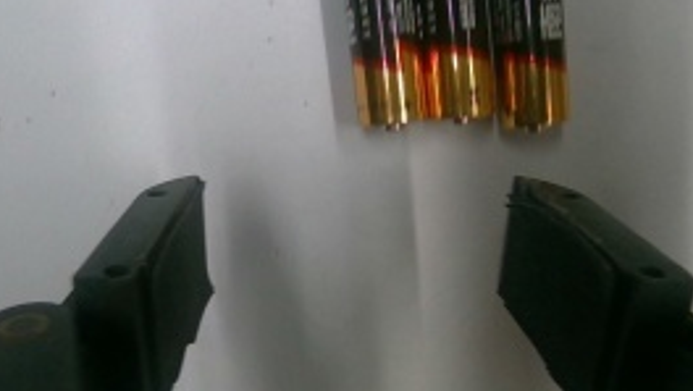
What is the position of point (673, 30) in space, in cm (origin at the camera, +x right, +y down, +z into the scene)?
(7.4, -3.7, 13.4)

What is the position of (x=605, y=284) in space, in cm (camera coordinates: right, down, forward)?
(3.3, 1.1, 7.4)

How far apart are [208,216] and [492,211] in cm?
6.4

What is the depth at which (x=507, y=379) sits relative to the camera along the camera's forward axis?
0.14 m

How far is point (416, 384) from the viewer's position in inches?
5.39

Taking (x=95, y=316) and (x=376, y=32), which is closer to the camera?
(x=95, y=316)

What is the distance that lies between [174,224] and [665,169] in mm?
115

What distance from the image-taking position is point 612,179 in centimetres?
13.7

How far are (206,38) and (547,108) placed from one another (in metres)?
0.07

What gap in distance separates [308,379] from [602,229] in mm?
77

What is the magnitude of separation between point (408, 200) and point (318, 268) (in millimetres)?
25

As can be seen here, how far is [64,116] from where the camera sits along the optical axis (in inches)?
4.60

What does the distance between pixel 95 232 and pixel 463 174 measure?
0.08 meters

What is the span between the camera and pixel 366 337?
0.13 metres

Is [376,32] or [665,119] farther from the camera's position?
[665,119]

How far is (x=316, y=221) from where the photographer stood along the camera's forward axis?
12.8 cm

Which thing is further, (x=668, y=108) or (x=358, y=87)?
(x=668, y=108)

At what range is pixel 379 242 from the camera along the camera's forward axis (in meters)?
0.13

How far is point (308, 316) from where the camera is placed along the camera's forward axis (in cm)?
13.1

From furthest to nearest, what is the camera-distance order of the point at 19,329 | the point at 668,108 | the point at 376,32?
the point at 668,108, the point at 376,32, the point at 19,329

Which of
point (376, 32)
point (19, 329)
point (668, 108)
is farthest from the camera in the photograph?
point (668, 108)

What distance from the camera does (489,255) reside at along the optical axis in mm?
135

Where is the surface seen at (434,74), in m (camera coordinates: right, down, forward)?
(0.017, -0.024, 0.114)
